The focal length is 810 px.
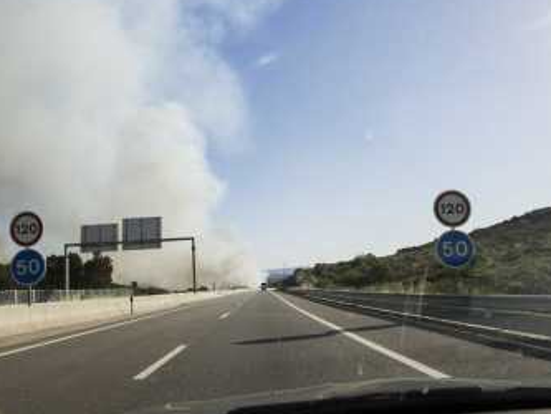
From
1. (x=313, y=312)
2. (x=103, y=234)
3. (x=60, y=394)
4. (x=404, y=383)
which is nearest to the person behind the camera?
(x=404, y=383)

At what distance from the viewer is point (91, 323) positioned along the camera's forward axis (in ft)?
83.7

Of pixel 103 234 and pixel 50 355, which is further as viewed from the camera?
pixel 103 234

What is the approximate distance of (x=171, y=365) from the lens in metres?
11.3

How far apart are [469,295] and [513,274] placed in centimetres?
660

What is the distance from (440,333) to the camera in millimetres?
16875

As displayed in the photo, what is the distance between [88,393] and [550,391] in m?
5.82

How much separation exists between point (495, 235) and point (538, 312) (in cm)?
511

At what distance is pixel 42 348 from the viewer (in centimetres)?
1513

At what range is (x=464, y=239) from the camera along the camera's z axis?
1603 centimetres

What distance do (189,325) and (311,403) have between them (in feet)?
63.0

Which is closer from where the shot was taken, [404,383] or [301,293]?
[404,383]

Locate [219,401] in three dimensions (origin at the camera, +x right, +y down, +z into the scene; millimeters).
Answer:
(-277, 954, 3979)

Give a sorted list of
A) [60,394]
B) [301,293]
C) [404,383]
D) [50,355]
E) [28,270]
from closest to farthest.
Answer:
[404,383], [60,394], [50,355], [28,270], [301,293]

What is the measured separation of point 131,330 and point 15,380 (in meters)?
10.8

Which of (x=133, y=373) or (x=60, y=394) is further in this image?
(x=133, y=373)

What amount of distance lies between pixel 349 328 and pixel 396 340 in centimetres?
390

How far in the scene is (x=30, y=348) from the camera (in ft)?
49.9

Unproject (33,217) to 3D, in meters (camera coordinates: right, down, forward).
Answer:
(-6.02, 0.27, 20.01)

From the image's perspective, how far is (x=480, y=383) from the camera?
156 inches

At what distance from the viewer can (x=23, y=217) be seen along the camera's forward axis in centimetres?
1997

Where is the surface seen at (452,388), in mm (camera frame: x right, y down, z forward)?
(819, 839, 3779)

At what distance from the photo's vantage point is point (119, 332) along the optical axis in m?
19.9
